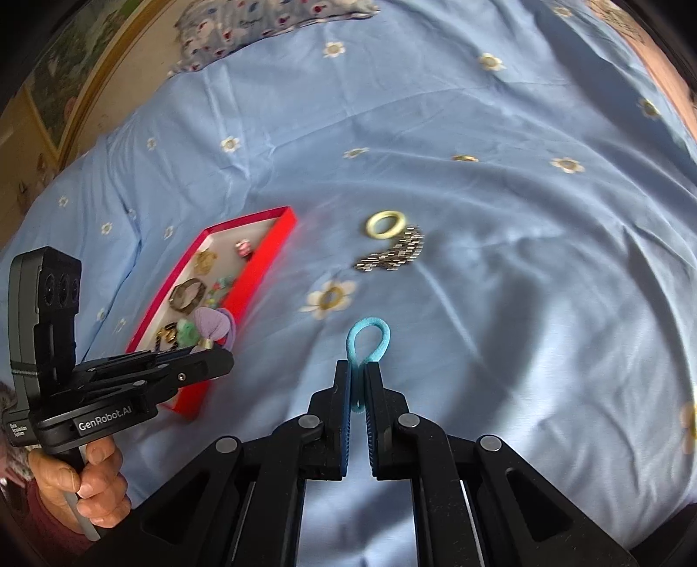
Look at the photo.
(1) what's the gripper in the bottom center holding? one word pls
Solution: Band
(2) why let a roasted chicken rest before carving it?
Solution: Resting lets the juices settle back into the meat so it stays moist when cut.
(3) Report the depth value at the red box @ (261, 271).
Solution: 29.9cm
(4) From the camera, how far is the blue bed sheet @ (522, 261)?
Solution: 17.8cm
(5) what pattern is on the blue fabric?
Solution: White flowers with yellow centers
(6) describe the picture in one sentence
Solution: Two black grippers, one of them held by a hand at left, work over a blue floral sheet with small accessories on it and an open red box of more trinkets.
